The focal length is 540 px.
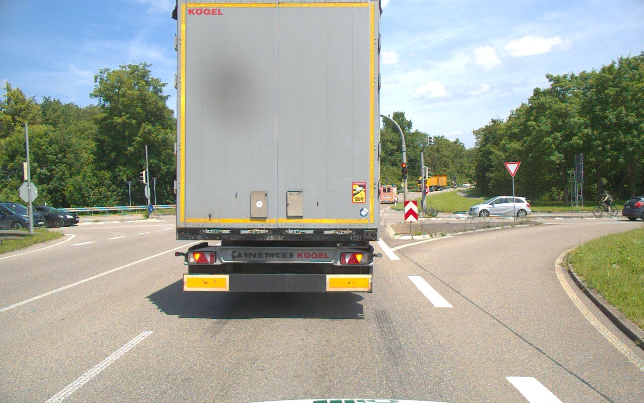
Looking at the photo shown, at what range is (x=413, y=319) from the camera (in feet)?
22.4

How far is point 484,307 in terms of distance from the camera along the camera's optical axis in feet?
25.2

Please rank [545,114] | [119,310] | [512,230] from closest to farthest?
[119,310] < [512,230] < [545,114]

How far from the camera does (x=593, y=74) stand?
50843 mm

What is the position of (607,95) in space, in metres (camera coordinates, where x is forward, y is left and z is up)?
(49.27, -25.47, 8.94)

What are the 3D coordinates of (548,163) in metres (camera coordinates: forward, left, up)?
(53.22, -21.79, 3.28)

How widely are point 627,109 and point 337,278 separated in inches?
2321

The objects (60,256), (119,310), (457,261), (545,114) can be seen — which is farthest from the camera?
(545,114)

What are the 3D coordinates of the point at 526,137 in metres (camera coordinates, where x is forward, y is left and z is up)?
(52.77, -19.41, 5.64)

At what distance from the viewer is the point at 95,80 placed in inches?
2082

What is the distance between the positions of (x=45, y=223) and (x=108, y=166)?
26349mm

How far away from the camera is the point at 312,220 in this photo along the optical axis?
6.67 m

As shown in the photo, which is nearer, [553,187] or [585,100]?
[585,100]

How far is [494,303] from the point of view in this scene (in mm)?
7952

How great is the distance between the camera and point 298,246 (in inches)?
428

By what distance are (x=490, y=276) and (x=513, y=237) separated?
10.6 m

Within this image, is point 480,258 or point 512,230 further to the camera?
point 512,230

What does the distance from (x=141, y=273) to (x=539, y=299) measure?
25.4 ft

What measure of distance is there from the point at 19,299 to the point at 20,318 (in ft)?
4.92

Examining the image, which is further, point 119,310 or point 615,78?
point 615,78

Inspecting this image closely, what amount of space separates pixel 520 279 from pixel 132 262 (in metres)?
8.96

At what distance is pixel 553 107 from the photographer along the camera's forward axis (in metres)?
50.5

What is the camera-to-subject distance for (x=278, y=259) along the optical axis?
6849mm
